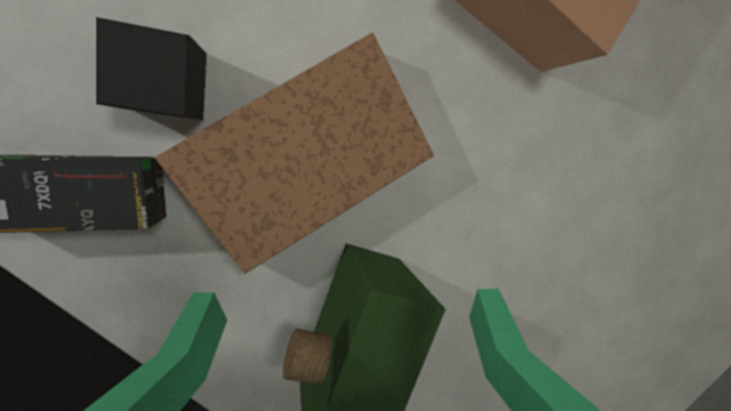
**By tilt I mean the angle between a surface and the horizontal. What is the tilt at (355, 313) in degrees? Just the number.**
89

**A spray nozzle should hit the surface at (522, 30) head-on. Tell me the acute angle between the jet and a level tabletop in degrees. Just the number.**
0

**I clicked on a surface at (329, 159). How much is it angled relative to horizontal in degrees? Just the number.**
0

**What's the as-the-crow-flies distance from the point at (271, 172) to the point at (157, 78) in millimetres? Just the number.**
70

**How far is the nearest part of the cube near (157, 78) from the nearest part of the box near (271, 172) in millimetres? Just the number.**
7

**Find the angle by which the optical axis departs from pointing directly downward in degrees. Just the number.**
17

